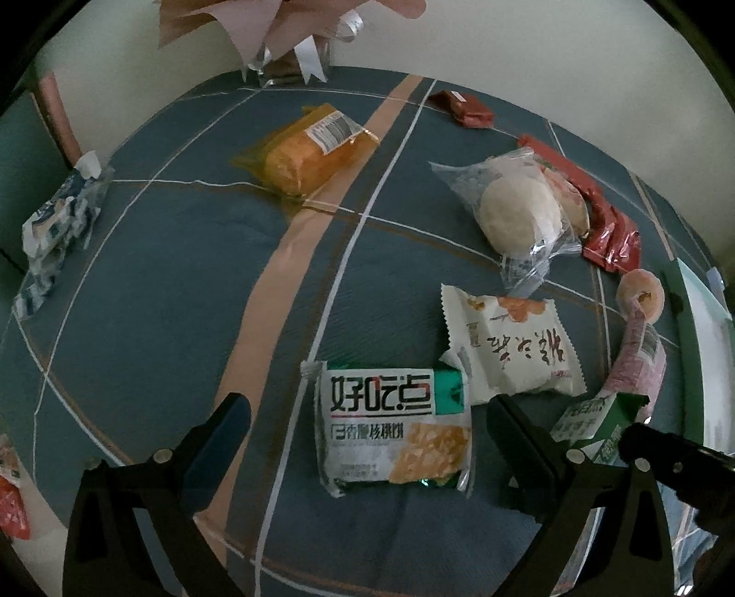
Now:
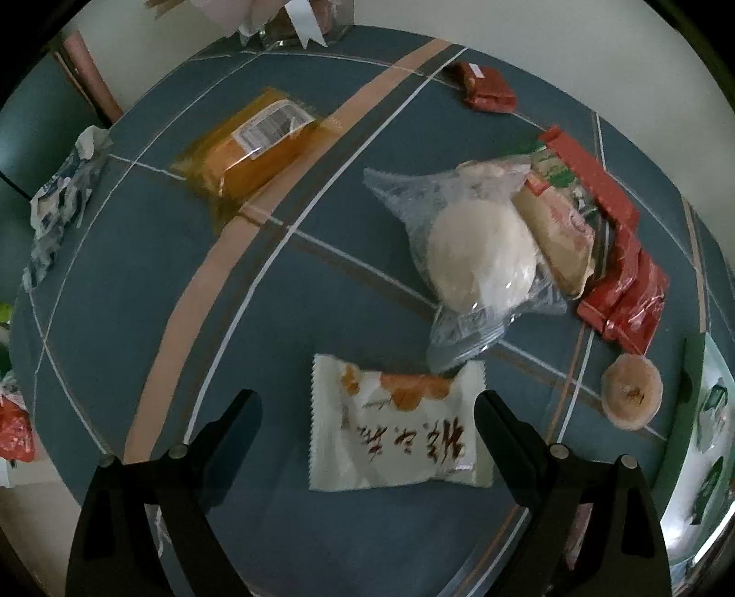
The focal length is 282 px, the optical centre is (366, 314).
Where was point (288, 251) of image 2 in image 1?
[368, 231]
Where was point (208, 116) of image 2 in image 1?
[231, 138]
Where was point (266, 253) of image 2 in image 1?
[347, 234]
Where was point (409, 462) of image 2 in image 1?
[530, 366]
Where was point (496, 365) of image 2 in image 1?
[550, 296]
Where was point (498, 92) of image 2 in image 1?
[481, 112]
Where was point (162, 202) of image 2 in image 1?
[206, 206]
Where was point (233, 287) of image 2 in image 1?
[322, 263]
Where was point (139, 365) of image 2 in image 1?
[206, 362]
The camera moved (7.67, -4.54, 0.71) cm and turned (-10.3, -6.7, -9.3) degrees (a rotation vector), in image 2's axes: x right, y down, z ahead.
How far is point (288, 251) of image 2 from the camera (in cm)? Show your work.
Match in image 1: (368, 231)
Lens distortion: small
Corrected for the turn = (368, 231) rotated by (10.3, 6.7, 9.3) degrees = (421, 175)
Disparity in x = 421 - 288 = 133 px
Pixels from centre = 421 - 366 = 55 px
Depth = (focal length · move right - pixels from centre · move ahead) / disparity = (282 · 7.67 - 55 · 0.71) / 133 = (2162.94 - 39.05) / 133 = 2123.89 / 133 = 16.0 cm
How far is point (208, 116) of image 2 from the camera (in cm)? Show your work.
Match in image 1: (231, 138)
Lens distortion: too large to triangulate
Depth ≈ 19.7 cm
